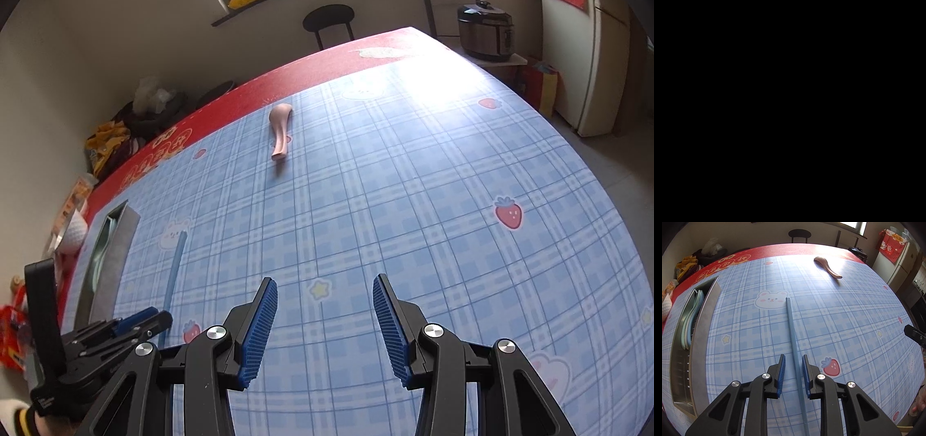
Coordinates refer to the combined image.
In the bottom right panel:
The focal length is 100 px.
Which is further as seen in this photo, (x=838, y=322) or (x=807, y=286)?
(x=807, y=286)

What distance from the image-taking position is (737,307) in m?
0.167

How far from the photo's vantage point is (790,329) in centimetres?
14.8

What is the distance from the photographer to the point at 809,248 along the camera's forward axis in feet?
1.118

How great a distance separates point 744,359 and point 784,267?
0.241m

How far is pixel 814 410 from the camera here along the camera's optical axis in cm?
9.8

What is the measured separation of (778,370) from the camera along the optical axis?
0.291ft

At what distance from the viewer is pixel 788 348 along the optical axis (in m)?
0.136

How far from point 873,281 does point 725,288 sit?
472 mm

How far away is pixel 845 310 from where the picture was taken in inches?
6.73

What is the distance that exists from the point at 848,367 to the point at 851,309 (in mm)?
114

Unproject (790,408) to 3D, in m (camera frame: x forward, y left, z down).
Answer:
(0.099, 0.004, 0.095)

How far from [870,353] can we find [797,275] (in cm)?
22.7

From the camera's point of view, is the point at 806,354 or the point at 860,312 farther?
the point at 860,312

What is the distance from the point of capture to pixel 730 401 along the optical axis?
4.4 centimetres

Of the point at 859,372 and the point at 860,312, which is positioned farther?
the point at 860,312

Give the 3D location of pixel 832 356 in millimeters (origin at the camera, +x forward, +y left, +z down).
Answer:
(132, -55, 34)

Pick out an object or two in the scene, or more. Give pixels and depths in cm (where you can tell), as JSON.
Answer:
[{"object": "white bowl", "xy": [666, 304]}, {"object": "fridge", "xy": [900, 263]}, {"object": "blue chopstick", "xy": [792, 331], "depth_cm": 14.7}, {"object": "steel utensil tray", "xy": [700, 324]}, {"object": "pink spoon", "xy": [827, 265], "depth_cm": 23.7}]
